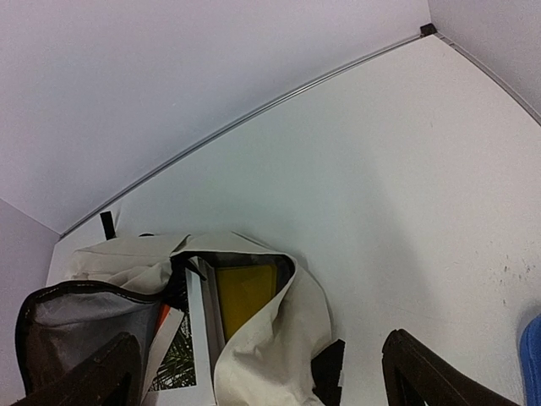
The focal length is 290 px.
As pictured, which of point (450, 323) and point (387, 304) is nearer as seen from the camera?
point (450, 323)

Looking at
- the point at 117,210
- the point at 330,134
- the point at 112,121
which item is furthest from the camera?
the point at 117,210

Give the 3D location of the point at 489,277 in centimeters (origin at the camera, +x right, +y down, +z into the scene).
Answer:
(21.8, 7.1, 21.9)

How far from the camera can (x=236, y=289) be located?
33.4 cm

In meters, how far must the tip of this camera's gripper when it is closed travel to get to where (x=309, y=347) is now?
0.160

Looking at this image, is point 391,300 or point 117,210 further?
point 117,210

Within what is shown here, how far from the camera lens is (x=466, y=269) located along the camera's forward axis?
0.772ft

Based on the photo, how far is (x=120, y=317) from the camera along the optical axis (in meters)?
0.262

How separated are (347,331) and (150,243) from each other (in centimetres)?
26.4

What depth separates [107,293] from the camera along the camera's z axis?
0.812 feet

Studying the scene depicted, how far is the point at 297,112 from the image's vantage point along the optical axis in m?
0.473

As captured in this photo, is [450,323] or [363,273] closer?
[450,323]

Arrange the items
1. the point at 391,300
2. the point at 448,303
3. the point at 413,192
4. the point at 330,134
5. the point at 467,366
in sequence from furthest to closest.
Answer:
1. the point at 330,134
2. the point at 413,192
3. the point at 391,300
4. the point at 448,303
5. the point at 467,366

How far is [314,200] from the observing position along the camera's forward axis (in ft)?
1.206

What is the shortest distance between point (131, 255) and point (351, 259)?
0.274 metres

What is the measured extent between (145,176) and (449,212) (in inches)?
23.89

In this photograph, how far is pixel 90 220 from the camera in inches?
26.27

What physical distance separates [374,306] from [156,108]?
1.650 ft

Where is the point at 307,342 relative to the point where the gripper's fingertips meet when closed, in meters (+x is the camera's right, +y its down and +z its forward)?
(0.035, 0.070, 0.139)

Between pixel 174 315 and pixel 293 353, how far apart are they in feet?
0.460

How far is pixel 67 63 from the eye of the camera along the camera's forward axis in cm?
40.7

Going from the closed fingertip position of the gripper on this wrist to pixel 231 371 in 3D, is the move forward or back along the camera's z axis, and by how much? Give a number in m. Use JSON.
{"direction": "forward", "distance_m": 0.112}

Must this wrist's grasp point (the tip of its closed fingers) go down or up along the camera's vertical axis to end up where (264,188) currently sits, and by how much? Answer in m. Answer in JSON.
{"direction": "up", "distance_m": 0.073}

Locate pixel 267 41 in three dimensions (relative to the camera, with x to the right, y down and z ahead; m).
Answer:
(0.006, -0.281, 0.454)

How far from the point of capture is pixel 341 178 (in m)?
0.366

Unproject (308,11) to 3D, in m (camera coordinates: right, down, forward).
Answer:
(0.074, -0.324, 0.416)

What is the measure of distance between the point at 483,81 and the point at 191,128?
0.539 m
